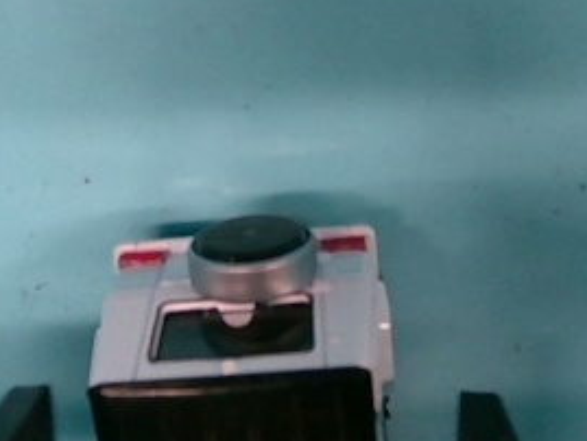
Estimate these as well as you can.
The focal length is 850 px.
measured depth of the white jeep toy at (249, 433): 5 inches
3D dist the white jeep toy at (249, 433) to point (164, 7): 3 inches
true distance point (184, 27) to point (577, 267): 4 inches
point (169, 280) observed depth: 6 inches
estimated depth of point (577, 267): 7 inches
